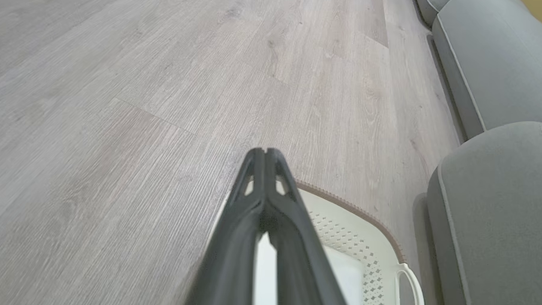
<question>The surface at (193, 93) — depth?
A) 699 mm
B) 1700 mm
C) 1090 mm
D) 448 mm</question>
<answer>A) 699 mm</answer>
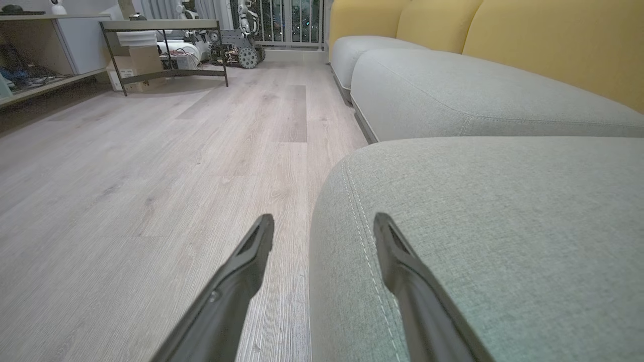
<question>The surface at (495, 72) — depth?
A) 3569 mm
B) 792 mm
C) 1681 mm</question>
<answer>B) 792 mm</answer>
